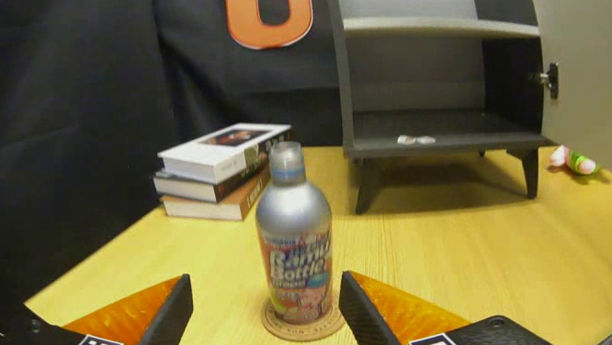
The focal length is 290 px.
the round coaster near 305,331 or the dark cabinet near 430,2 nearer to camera The round coaster, by the look of it.
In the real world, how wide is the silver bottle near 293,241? Close to 0.058 m.
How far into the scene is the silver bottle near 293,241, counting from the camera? It's roughly 0.213 m from the lens.
